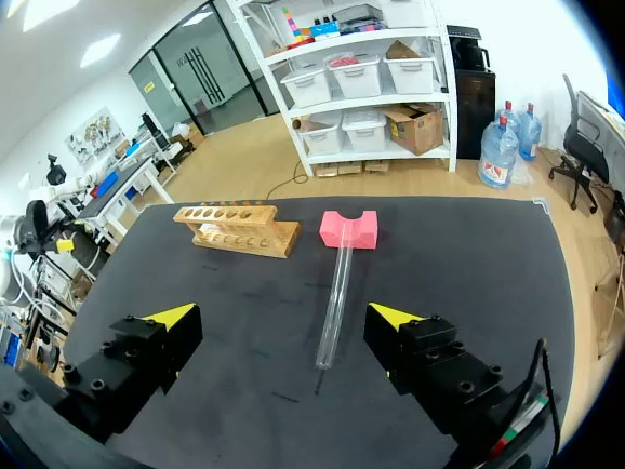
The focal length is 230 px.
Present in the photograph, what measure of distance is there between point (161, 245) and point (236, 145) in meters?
2.770

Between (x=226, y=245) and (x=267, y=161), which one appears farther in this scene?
(x=267, y=161)

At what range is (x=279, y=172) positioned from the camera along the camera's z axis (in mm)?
2041

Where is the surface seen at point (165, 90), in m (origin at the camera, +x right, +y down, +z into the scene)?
(-2.793, -2.839, 3.114)

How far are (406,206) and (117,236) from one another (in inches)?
143.27

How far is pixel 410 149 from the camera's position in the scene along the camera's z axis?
54.75 inches

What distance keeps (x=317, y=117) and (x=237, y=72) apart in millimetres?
2284

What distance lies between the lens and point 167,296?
38.5cm

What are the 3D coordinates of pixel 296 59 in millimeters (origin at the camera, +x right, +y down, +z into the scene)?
(-90, -1408, 1450)

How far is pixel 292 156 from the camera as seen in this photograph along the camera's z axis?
2160 mm

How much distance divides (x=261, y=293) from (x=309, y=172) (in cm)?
158.9

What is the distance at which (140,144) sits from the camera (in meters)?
2.708

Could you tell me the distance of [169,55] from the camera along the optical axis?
2.464 meters

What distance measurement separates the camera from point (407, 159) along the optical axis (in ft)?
5.257

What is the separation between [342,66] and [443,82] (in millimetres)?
758

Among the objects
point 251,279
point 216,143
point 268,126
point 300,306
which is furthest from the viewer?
point 216,143

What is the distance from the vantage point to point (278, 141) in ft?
8.246

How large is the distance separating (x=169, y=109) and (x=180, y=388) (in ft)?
16.633

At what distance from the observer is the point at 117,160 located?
3.093m

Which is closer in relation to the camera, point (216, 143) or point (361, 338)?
point (361, 338)

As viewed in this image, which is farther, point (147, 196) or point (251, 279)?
point (147, 196)

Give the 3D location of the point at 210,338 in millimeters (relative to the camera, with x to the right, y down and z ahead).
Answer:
(-155, 165, 304)

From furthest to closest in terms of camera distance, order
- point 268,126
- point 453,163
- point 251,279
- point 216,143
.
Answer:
point 216,143, point 268,126, point 453,163, point 251,279
